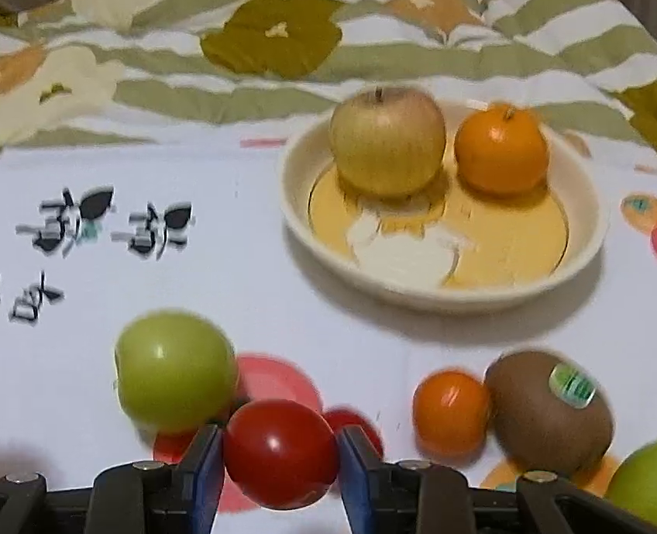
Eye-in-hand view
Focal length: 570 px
From where the picture was taken, the kiwi at 550,418 is about 21.6 cm away.
Of the small mandarin at 452,410 and the small orange at 502,149, the more distant from the viewpoint is the small orange.
Comparing how far the cream plate at 588,235 and the green apple at 174,368 are from the camera, the farther is the cream plate.
The distance of the flowered quilt at 111,57 from the small orange at 502,149 is about 84.6 cm.
Given the flowered quilt at 111,57 and the yellow apple at 386,139, the farther one from the lens is the flowered quilt.
